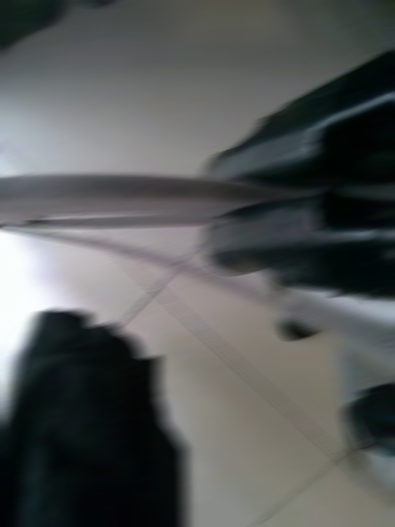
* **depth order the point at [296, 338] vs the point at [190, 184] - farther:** The point at [296, 338].
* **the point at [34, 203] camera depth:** 63 millimeters.
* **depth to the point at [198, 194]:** 66 millimeters.
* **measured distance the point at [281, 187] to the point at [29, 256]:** 652 millimeters.
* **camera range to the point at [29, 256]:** 632 millimeters.
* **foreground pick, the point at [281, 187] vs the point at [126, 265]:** The point at [281, 187].
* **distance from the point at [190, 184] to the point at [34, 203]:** 30 millimeters.
